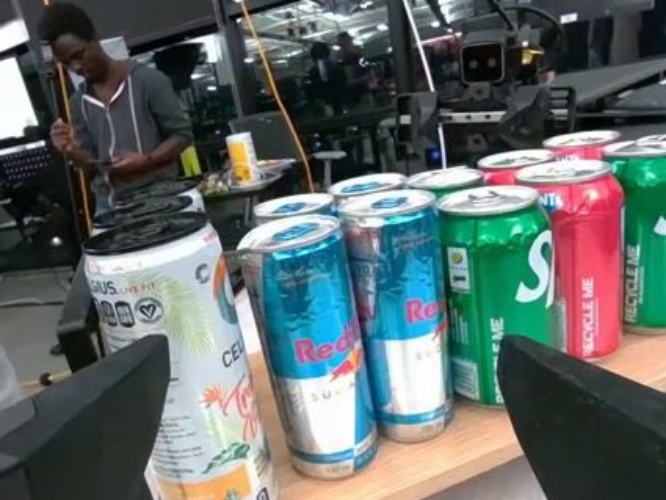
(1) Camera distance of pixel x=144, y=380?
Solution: Around 8.8 cm
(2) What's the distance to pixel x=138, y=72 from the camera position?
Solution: Around 179.6 cm
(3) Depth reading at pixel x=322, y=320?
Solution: Around 24.4 cm
